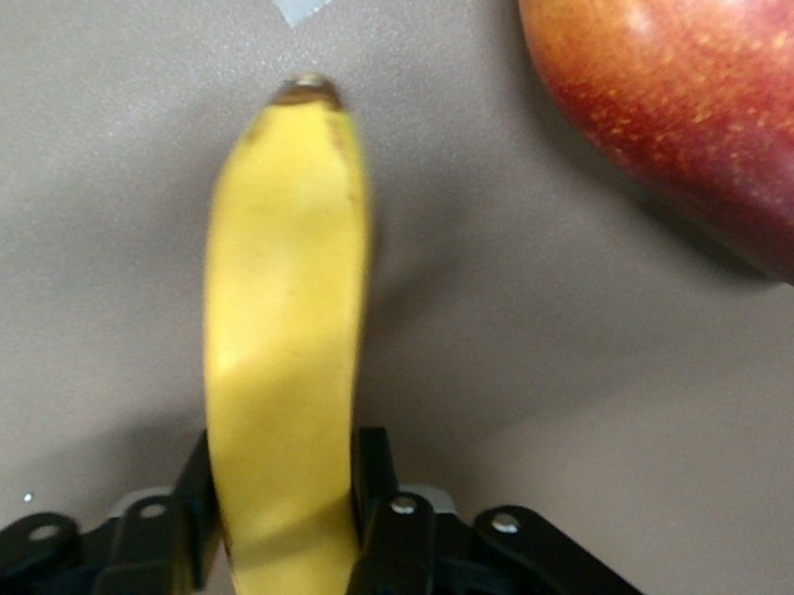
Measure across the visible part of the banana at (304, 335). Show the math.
Real size ~ 3.2 cm
Edge pixels: (206, 331), (360, 338)
Size in pixels = sqrt((360 - 206)**2 + (338 - 331)**2) = 154 px
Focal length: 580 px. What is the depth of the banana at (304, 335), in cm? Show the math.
Distance from the camera = focal length * real size / size in pixels = 580 * 3.2 / 154 = 12.1 cm
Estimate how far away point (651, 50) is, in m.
0.10
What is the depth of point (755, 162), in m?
0.10
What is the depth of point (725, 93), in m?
0.10
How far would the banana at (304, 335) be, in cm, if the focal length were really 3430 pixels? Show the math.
Distance from the camera = focal length * real size / size in pixels = 3430 * 3.2 / 154 = 71.3 cm
